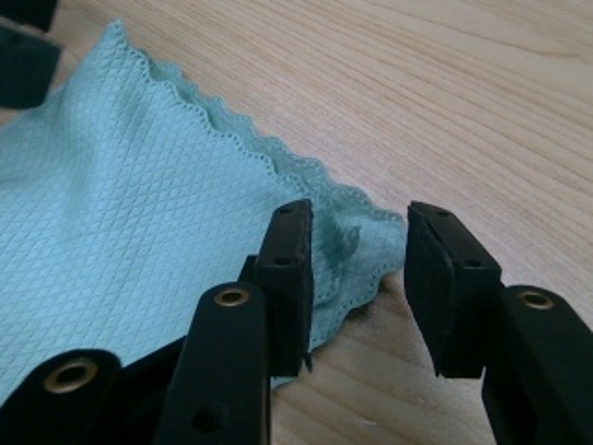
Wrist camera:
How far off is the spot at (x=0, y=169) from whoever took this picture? 5.6 inches, roughly.
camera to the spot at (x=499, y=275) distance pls It's about 2.6 inches away.
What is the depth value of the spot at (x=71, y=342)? The spot at (x=71, y=342) sits about 4.0 inches away.
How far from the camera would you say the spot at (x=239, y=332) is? 2.4 inches or so.
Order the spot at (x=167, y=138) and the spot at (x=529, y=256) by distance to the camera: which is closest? It looks like the spot at (x=529, y=256) is nearer.
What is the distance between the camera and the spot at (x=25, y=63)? Depth: 4.6 inches.
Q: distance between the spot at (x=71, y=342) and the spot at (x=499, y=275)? Just about 3.8 inches.
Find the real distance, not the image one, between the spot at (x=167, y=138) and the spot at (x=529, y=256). 4.8 inches or so.
